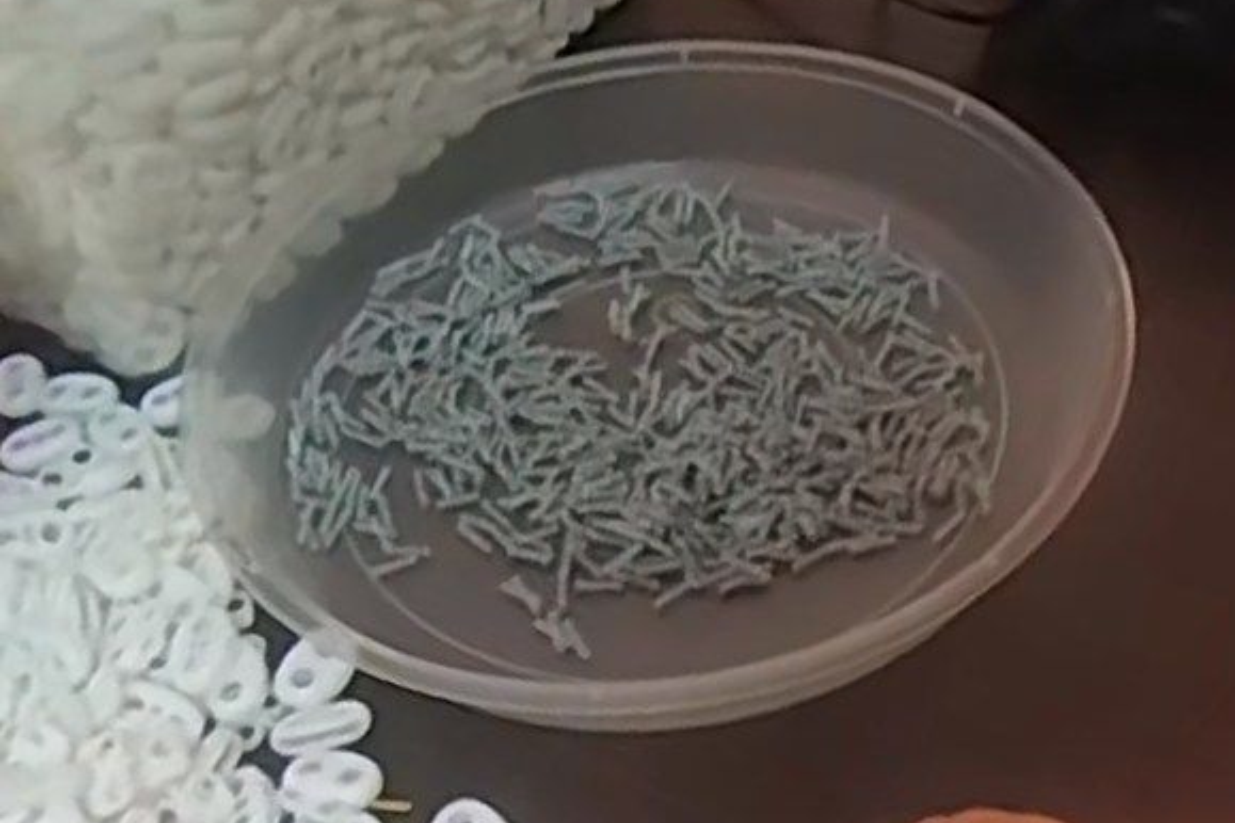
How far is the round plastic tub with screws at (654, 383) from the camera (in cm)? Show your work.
Opposite edges: (186, 371), (1133, 371)
Actual span ≈ 25.4 cm
Apparent span = 1133 − 186 = 947 px
Focal length ≈ 1460 px
Distance = focal length × actual span / apparent span = 1460 × 25.4 / 947 = 39.2 cm
